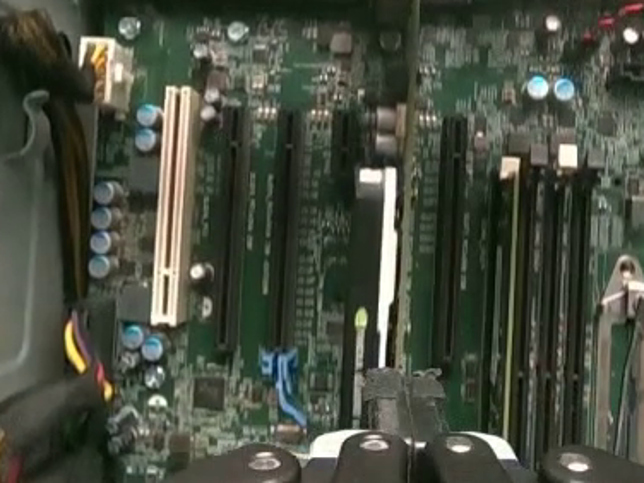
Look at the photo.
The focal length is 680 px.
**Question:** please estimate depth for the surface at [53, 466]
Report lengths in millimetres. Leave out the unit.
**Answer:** 213

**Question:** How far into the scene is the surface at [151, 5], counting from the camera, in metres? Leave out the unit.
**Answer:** 0.257

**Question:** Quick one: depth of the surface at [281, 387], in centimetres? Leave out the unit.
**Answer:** 24.6

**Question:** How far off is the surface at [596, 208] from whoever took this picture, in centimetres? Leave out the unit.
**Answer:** 24.7

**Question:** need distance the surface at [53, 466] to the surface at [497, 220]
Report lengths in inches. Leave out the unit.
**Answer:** 6.6

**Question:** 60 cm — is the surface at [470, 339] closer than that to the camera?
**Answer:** yes

